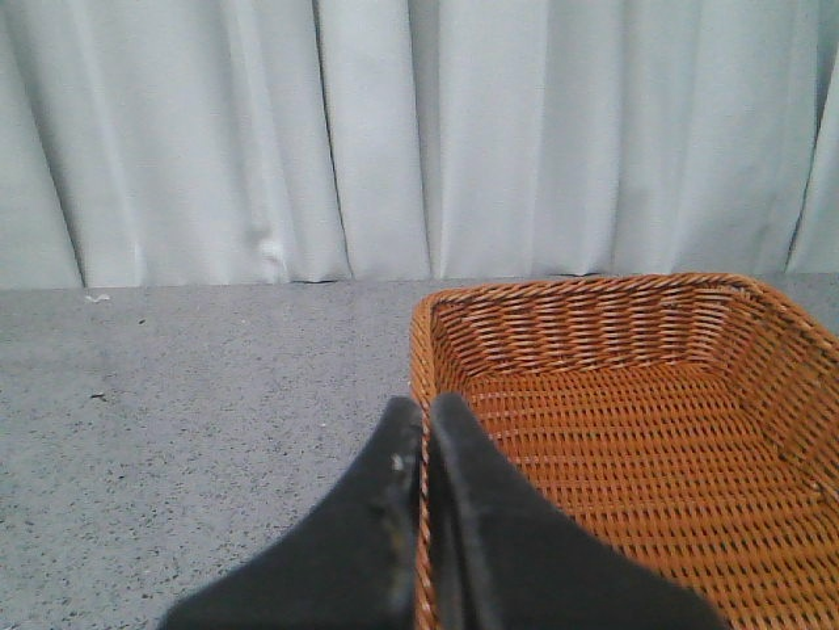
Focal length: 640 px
I need to know whether the brown wicker basket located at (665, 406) is less than 0.8 m from the hand's fingertips.
A) No
B) Yes
B

